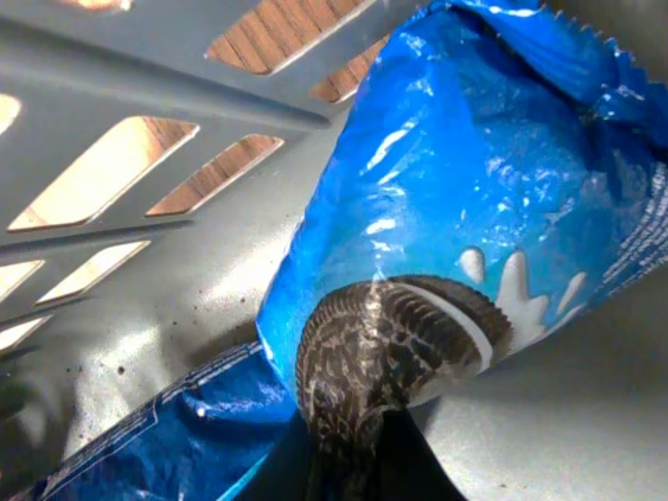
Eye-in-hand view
### How far into the scene is the spot at (561, 370), counting from the camera? (Unit: cm)
12.3 cm.

### Which sits in front relative to the camera, the spot at (311, 141) or the spot at (472, 358)?
The spot at (472, 358).

### Of the two, the spot at (578, 471) and the spot at (642, 213), which one is farther back?
The spot at (578, 471).

### How much distance separates the camera from the spot at (636, 265)? (Unit: cm)
8.6 cm.

### Compute the depth of the spot at (388, 262) in camera coordinates. (Unit: cm)
8.1 cm.

### Estimate the real-world distance between the spot at (311, 141) and the spot at (388, 262). (Unit: cm)
6.1 cm.

